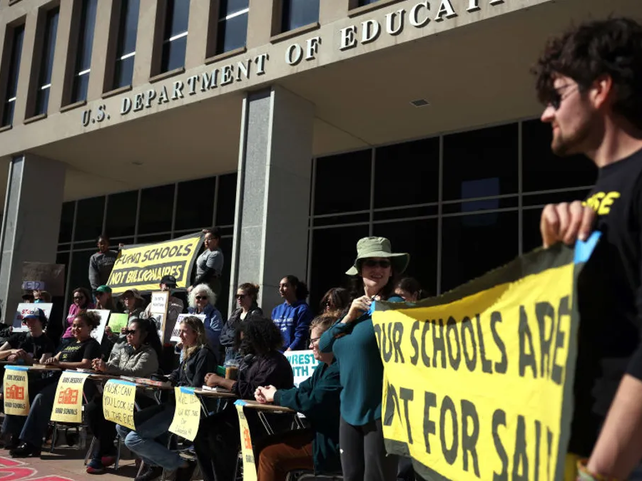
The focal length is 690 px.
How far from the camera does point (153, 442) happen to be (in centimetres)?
656

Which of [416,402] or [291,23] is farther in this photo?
[291,23]

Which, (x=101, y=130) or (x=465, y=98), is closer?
(x=465, y=98)

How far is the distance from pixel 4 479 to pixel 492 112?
30.5ft

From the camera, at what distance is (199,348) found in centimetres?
726

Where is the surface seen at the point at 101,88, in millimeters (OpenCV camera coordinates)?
(-4550, -3169, 14395)

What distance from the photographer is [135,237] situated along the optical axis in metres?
19.6

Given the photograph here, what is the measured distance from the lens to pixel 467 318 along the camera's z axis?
248 centimetres

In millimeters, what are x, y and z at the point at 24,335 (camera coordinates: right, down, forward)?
(-4674, 1508, 10967)

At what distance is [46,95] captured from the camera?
16.6m

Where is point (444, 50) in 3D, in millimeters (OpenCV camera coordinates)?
(1723, -2664, 9599)

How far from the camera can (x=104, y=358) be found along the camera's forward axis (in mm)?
9250

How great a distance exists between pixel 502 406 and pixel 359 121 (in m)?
11.1

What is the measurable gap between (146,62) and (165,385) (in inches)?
333

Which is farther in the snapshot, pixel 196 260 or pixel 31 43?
pixel 31 43

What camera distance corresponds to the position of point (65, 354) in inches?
346

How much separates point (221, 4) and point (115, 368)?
7.66 meters

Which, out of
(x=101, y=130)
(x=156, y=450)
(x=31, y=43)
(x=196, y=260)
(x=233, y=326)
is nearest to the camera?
(x=156, y=450)

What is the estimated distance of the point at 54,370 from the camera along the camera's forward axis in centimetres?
866

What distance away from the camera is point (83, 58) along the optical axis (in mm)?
15985

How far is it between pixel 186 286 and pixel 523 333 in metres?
8.79

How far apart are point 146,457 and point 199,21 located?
28.4 ft

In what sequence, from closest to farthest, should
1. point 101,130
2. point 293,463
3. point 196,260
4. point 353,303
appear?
point 353,303, point 293,463, point 196,260, point 101,130
